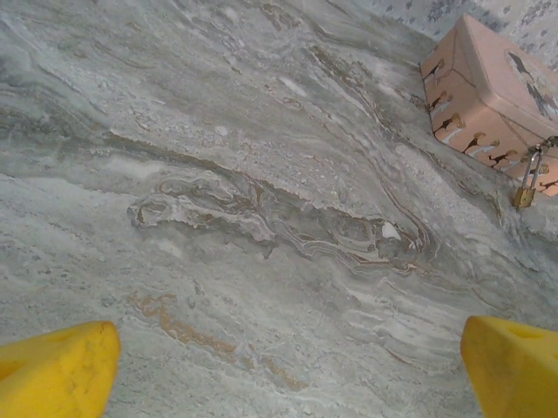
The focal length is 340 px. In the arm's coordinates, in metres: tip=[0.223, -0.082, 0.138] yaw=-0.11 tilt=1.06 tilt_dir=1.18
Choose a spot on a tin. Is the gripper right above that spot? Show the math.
Tin: pixel (488, 96)
Where the gripper would land: (187, 377)
Offset right in the picture ≈ 0.275 m
Offset up in the picture ≈ 0.290 m
Picture right, in the arm's axes = (cos(yaw), sin(yaw)) = (cos(-0.11), sin(-0.11)) = (0.994, -0.110)
Picture up, in the arm's axes = (-sin(yaw), cos(yaw)) = (0.110, 0.994)
Move = offset right × picture right + offset up × picture up = 0.275 × (0.994, -0.110) + 0.290 × (0.110, 0.994) = (0.305, 0.258) m
Goal = tip + move = (0.223, -0.082) + (0.305, 0.258) = (0.528, 0.176) m
Distance to move = √(0.305² + 0.258²) = 0.399 m
Lined up (within 0.02 m)? 0.399 ≥ 0.02, so no
